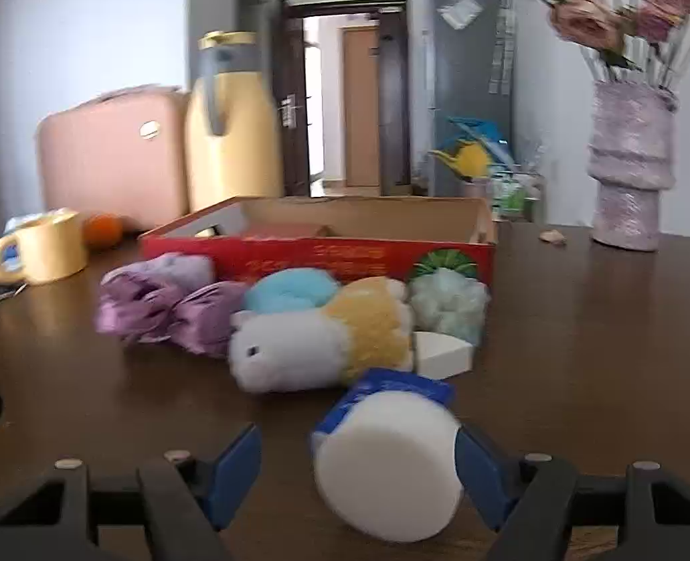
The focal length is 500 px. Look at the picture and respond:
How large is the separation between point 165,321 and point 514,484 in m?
0.32

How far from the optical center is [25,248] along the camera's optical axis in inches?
21.73

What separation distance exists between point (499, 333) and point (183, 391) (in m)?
0.24

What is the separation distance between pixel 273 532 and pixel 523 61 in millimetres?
2871

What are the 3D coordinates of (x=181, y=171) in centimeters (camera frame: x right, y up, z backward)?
(-25.3, 17.1, -73.3)

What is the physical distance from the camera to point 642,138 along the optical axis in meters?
0.56

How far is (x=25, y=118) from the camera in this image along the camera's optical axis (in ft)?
9.75

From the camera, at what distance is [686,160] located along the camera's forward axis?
0.75 m

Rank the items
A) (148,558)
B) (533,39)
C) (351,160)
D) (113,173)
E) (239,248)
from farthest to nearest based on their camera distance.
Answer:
(351,160), (533,39), (113,173), (239,248), (148,558)

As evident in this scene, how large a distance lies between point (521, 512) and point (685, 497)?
3.1cm

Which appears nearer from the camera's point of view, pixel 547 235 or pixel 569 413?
pixel 569 413

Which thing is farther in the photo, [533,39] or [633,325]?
[533,39]

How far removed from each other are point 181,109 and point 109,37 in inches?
106.21

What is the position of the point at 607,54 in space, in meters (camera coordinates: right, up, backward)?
(0.339, 0.304, -0.541)

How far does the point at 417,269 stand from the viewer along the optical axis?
1.289 feet

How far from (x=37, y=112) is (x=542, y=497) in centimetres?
385.1

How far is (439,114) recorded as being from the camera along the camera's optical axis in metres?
3.02

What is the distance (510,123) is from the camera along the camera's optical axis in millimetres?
2923

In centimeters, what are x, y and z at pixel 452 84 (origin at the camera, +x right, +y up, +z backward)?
(66.4, 124.9, -293.1)

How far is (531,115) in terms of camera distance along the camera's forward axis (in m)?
2.35

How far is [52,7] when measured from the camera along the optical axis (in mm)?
2672

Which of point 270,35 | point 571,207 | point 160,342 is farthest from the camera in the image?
point 270,35

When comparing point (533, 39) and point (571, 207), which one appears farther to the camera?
point (533, 39)
